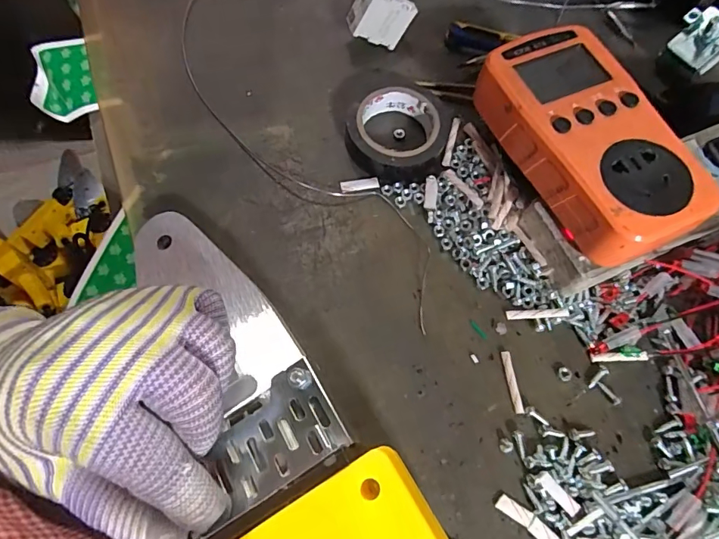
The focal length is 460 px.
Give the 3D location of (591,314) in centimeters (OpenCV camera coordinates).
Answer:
(12.9, 2.5, 25.5)

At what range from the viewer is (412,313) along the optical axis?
252 mm

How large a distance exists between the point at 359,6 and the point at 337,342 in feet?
0.692

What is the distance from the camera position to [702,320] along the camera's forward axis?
0.256m

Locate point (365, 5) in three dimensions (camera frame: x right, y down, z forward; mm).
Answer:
(4, -165, 285)

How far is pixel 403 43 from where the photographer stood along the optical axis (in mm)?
319

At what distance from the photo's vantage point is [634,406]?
243 millimetres

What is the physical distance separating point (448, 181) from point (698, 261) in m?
0.146

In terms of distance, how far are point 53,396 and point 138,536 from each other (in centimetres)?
6.5

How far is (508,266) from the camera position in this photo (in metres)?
0.261

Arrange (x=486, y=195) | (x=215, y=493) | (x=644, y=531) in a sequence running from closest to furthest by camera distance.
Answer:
(x=215, y=493) < (x=644, y=531) < (x=486, y=195)

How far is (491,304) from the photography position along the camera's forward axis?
258 mm

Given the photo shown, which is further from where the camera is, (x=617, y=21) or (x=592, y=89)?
(x=617, y=21)

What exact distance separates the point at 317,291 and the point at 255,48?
178 mm

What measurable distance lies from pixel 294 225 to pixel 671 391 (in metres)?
0.225

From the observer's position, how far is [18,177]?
44.21 inches

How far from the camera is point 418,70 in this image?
0.320m

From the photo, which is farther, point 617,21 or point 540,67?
point 617,21

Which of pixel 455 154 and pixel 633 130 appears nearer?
pixel 633 130

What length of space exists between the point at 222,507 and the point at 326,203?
16.9 cm

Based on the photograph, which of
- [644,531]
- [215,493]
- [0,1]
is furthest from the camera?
[0,1]

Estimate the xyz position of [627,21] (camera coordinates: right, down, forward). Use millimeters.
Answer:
(197, -182, 336)

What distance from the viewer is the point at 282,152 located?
11.32 inches
